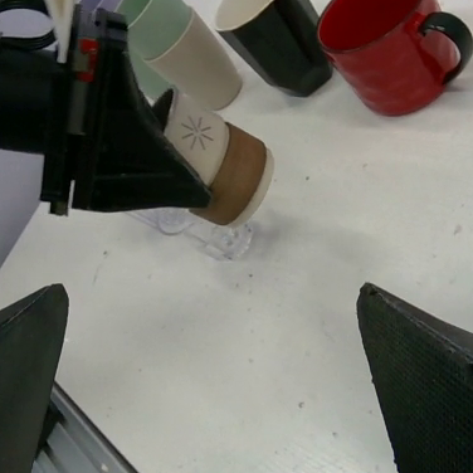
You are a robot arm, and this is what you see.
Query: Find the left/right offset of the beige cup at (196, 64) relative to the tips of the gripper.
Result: Left 0.018 m
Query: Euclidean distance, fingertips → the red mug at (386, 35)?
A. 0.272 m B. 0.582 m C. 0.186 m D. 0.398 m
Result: A.
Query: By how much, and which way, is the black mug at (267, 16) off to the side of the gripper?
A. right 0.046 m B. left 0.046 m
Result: A.
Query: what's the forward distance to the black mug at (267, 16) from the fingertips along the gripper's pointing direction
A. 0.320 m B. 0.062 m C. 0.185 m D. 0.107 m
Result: A.
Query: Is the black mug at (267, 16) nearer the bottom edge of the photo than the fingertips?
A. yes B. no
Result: B.
